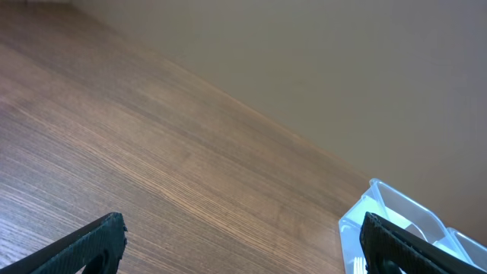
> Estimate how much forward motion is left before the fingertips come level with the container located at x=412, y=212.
around 23.5 centimetres
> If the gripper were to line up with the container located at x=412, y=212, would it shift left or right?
right
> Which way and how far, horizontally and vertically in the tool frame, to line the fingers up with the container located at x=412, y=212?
27.4 centimetres to the right and 21.3 centimetres down
